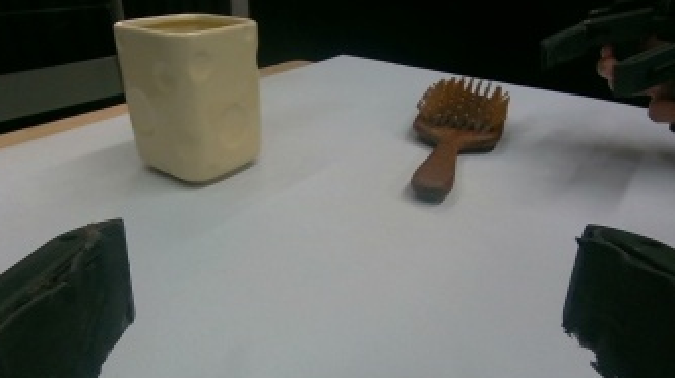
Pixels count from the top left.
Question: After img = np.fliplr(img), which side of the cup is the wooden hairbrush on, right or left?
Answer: left

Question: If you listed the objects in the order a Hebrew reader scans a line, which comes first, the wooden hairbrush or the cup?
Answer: the wooden hairbrush

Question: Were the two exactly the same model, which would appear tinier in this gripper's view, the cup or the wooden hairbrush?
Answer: the wooden hairbrush

